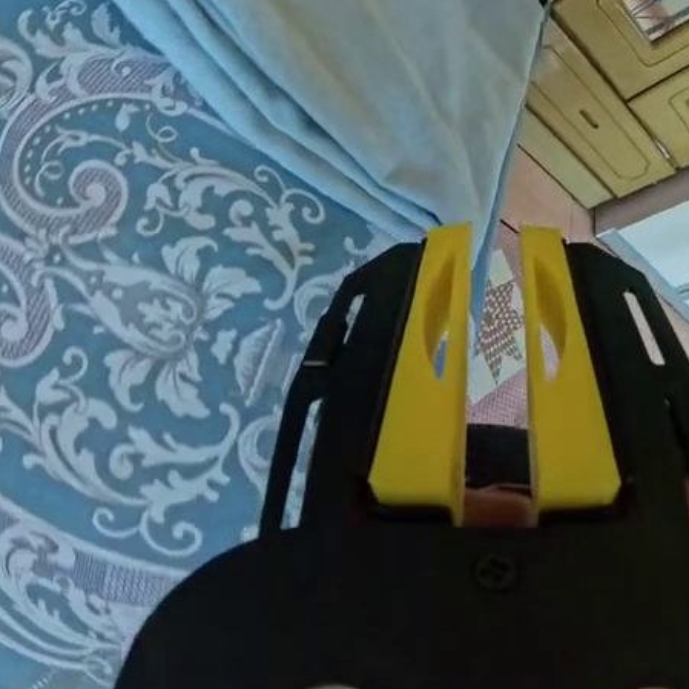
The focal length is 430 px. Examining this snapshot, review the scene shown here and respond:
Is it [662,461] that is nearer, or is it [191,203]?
[662,461]

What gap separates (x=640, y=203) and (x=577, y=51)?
82.2 cm

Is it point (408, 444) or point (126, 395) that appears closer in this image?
point (408, 444)

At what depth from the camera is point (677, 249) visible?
161.9 centimetres

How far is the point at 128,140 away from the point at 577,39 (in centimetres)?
148.1

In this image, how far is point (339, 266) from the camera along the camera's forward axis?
0.315 metres

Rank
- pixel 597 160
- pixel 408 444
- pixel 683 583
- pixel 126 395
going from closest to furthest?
pixel 683 583
pixel 408 444
pixel 126 395
pixel 597 160

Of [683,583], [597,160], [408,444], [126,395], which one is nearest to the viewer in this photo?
[683,583]

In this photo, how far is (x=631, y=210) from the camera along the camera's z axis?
5.196ft

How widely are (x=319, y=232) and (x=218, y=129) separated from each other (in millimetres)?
109

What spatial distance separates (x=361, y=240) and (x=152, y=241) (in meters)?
0.150

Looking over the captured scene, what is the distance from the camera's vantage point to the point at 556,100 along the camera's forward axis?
4.338ft

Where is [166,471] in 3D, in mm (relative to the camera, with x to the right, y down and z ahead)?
(-107, 76, 251)

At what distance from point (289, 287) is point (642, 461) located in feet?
0.857

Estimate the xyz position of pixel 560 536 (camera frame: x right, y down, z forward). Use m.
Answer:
(0.027, 0.028, 0.053)

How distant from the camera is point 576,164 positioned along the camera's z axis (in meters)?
1.582

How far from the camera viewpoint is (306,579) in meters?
0.060

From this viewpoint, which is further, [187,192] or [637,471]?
[187,192]

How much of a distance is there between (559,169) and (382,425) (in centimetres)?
198.7

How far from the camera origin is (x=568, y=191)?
5.617 feet

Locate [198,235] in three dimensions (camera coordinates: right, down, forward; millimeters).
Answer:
(-99, -66, 281)

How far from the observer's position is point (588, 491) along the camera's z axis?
0.061 meters

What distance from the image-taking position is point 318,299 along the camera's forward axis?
1.002 ft
